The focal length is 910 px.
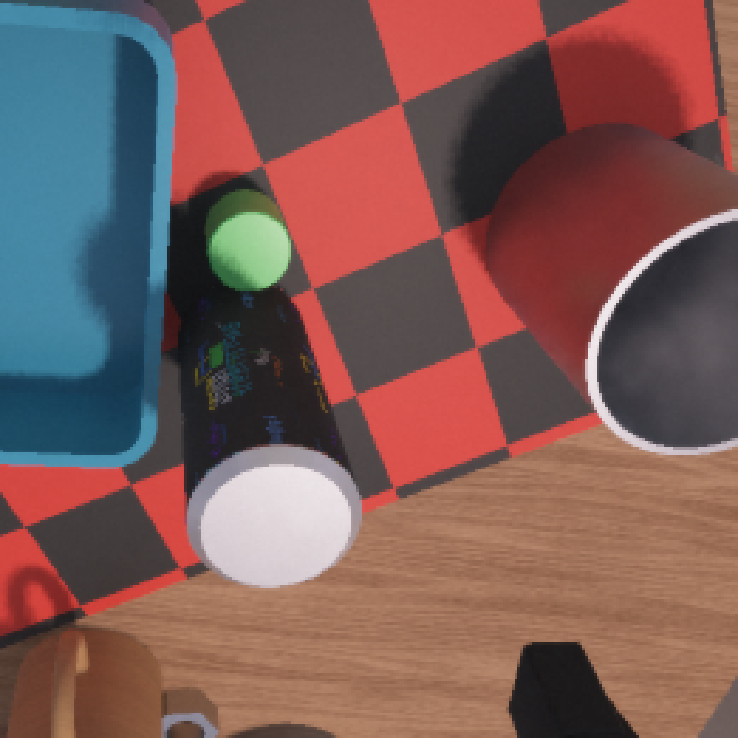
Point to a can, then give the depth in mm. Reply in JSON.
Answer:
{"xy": [261, 442], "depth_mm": 258}

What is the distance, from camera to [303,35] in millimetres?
333

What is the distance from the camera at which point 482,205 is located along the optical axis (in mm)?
377

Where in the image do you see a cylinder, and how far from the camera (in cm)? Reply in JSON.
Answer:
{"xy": [247, 241], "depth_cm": 33.4}

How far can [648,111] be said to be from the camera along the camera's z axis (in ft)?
1.228

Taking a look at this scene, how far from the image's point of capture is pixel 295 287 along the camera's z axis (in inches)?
14.82

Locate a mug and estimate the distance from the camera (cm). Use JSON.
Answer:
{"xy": [697, 309], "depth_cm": 38.0}

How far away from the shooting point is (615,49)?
0.360 meters

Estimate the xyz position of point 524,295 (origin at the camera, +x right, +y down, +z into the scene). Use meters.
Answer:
(0.054, -0.026, 0.347)

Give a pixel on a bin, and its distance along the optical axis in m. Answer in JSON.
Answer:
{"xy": [18, 216], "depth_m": 0.336}

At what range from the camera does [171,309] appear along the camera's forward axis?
0.369 meters

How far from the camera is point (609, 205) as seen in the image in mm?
314

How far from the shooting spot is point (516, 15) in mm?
347
